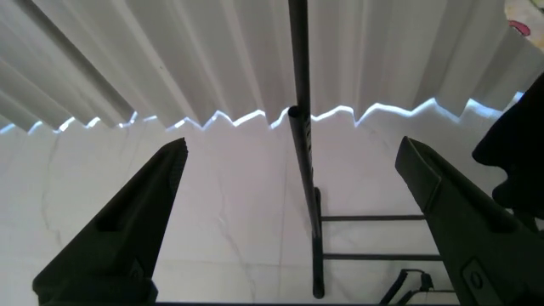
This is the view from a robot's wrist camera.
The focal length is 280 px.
| depth at the surface at (190,197) (centimeters) | 123 |
| shallower of the surface at (51,64) and the surface at (111,124) | surface at (51,64) |
| measured depth of the surface at (32,252) (centimeters) | 120 |
| distance camera to the surface at (150,32) (centimeters) | 104 |
| the surface at (255,76) z-depth (centimeters) | 116 |
| the surface at (337,198) depth value (centimeters) | 113 |
| the surface at (337,198) / the surface at (32,252) distance (centimeters) | 135 |
